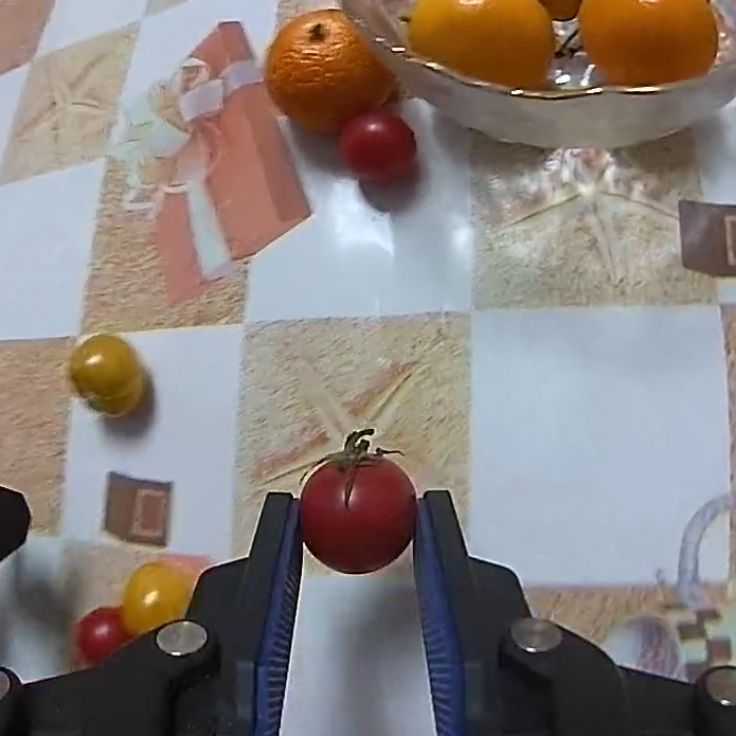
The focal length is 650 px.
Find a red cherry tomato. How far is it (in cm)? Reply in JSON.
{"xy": [377, 144], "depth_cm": 16.3}
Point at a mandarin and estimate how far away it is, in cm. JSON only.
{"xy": [325, 70], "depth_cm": 16.1}
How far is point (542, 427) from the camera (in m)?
0.15
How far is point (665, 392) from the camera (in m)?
0.14
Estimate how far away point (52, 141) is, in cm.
23.0
